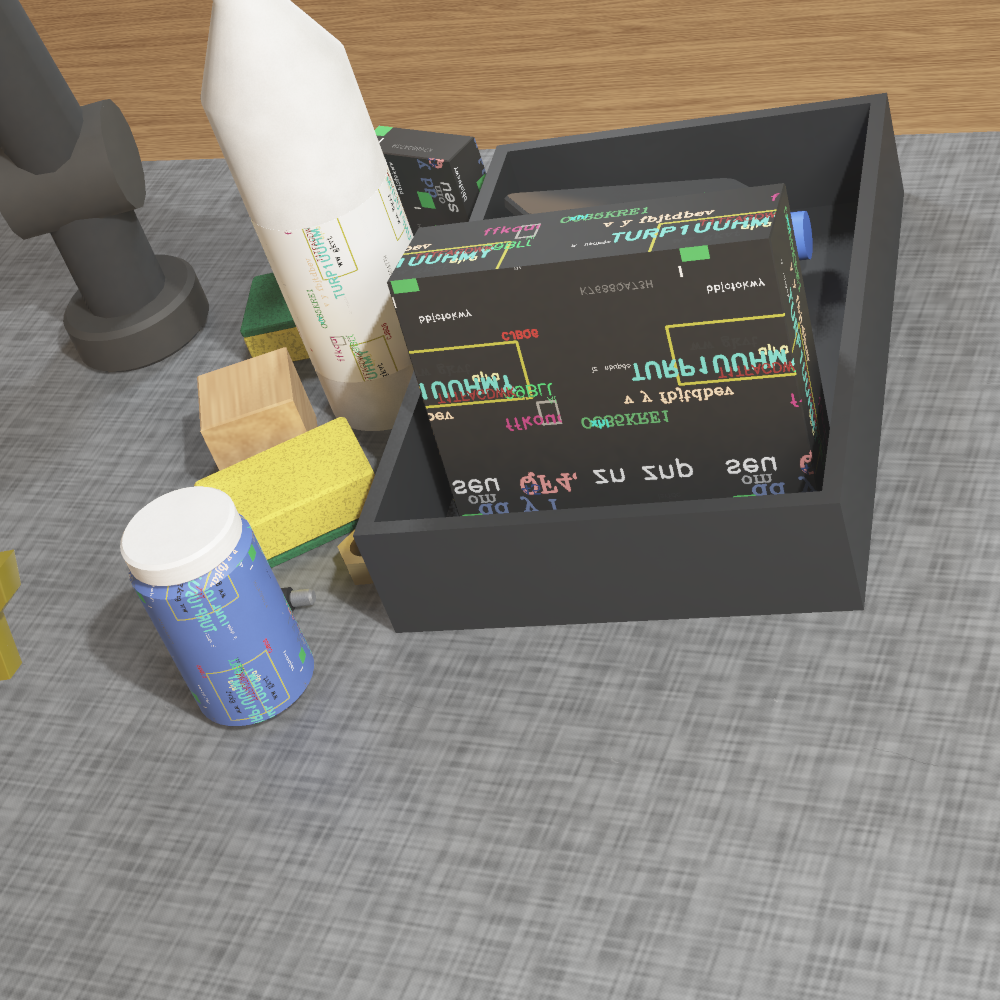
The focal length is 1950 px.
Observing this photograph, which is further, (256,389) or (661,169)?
(661,169)

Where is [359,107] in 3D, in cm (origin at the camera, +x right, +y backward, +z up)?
(-8.1, -112.6, 22.6)

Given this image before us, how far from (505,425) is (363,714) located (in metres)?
0.18

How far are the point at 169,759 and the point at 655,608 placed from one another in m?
0.28

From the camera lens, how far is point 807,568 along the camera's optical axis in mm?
990

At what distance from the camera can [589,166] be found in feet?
4.25

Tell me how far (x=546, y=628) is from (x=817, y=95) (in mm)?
1888

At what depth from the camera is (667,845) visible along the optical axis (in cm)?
92.3

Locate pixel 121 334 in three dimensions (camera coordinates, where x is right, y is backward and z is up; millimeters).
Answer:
(-261, -1346, 114)

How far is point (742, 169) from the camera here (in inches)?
50.14

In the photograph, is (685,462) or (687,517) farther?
(685,462)

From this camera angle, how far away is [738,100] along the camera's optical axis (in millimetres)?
2830

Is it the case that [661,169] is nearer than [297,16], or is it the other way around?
[297,16]

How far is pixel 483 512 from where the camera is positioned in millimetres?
1116

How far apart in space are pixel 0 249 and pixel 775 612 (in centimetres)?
81.0

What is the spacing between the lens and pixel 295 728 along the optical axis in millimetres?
1053

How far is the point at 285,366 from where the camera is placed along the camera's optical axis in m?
1.21
